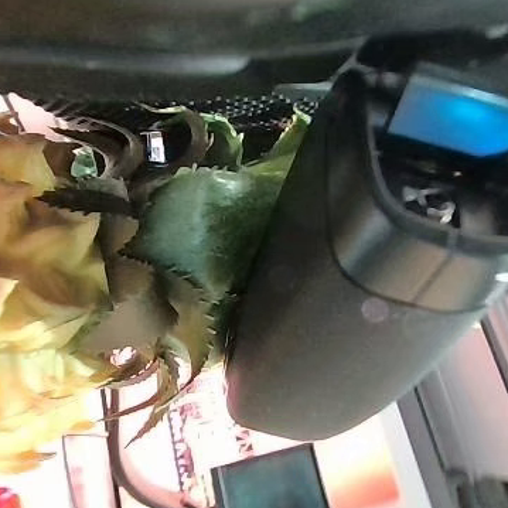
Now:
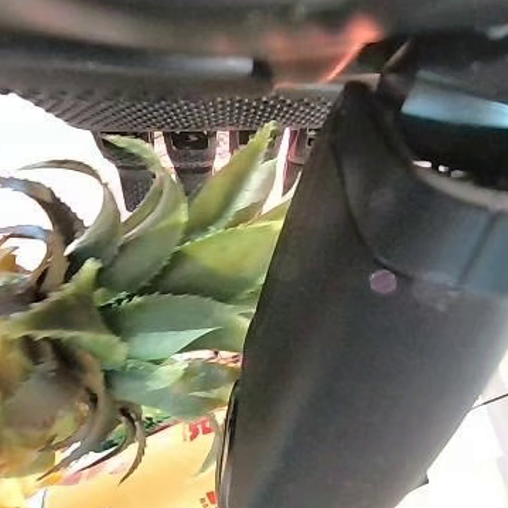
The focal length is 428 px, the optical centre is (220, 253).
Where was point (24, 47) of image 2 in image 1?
on the gripper
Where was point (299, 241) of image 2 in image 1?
on the gripper
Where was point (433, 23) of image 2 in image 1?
on the gripper
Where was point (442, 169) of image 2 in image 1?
on the gripper
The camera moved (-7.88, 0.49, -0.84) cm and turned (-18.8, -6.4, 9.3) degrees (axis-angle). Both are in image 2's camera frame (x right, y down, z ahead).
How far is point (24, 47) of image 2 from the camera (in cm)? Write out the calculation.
In image 1: it moves with the camera, so can't triangulate
Depth by eye ≈ 5.1 cm
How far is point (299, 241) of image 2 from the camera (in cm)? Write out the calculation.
In image 1: it moves with the camera, so can't triangulate
Depth by eye ≈ 6.1 cm
